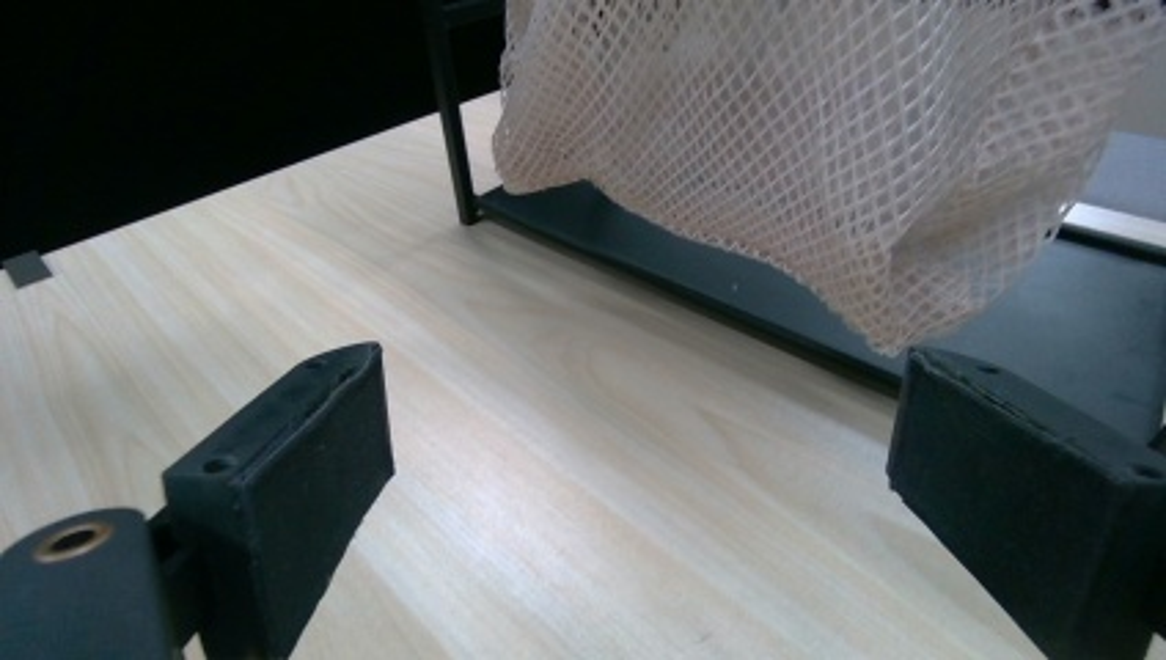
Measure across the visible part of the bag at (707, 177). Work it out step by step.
True span ≈ 23.2 cm
Endpoints: (501, 177), (1087, 177)
Apparent span = 1087 − 501 = 586 px
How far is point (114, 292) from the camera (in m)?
0.385
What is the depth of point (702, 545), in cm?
23.6
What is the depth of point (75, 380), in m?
0.324
